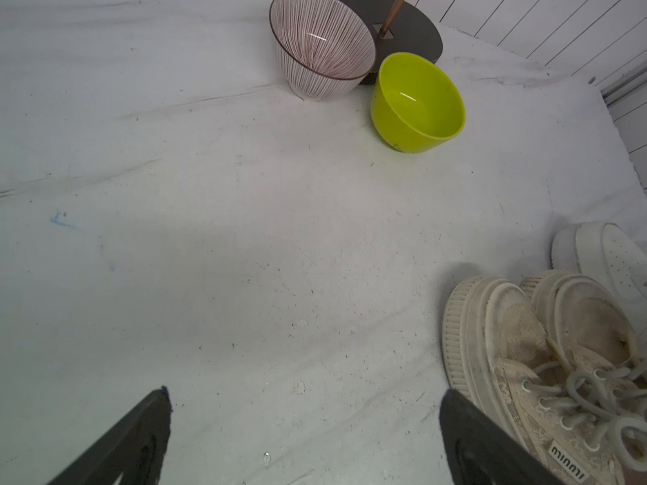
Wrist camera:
For a person standing where the camera is and facing the same way, which hand, right or left, is farther from the beige shoe at pixel [506, 364]? left
Suppose the image is cut in two down the middle and only the left piece is saved. Is the beige shoe at pixel [506, 364] in the saved piece? no
